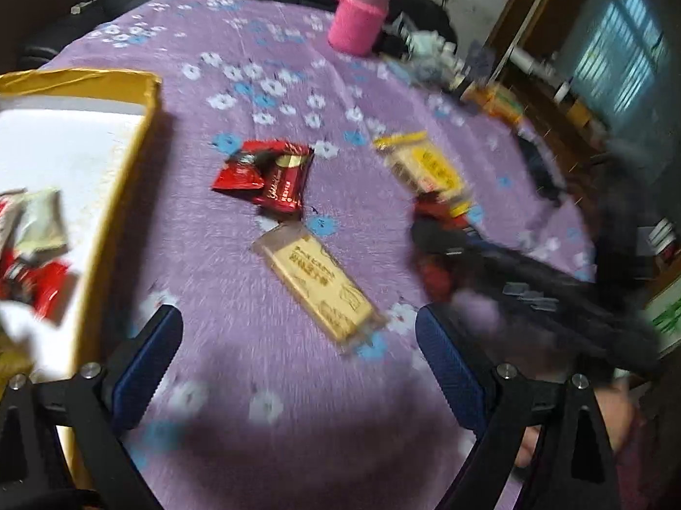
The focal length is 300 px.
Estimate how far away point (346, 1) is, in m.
0.360
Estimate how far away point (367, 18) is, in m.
0.371
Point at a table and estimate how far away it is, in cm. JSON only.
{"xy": [400, 66], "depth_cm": 44.1}
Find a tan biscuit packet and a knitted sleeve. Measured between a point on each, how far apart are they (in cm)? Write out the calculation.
Tan biscuit packet: at (322, 285), depth ≈ 17.5 cm
Knitted sleeve: at (361, 12), depth ≈ 36.4 cm
Gap in the image plane ≈ 36.7 cm
Depth gap = 36.4 - 17.5 = 18.9 cm
Total distance = √(gap in the image plane² + depth gap²) = √(36.7² + 18.9²) = 41.3 cm
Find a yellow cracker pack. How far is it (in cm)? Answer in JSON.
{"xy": [429, 173], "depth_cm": 25.3}
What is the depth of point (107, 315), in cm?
13.4
